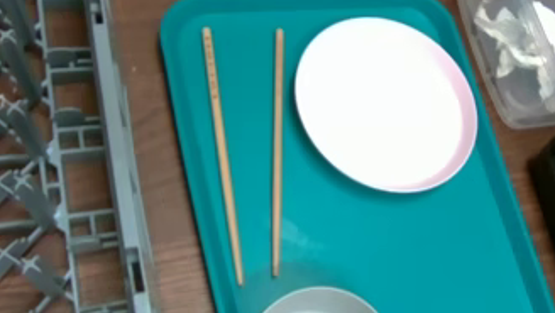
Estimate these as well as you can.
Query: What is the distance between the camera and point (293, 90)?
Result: roughly 53.4 centimeters
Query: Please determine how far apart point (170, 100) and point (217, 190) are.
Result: roughly 9.2 centimeters
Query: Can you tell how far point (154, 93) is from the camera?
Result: roughly 51.2 centimeters
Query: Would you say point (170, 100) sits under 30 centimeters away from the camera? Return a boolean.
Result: false
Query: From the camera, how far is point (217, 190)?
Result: roughly 48.3 centimeters
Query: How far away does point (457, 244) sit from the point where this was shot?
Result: roughly 50.1 centimeters
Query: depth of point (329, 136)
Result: roughly 51.3 centimeters
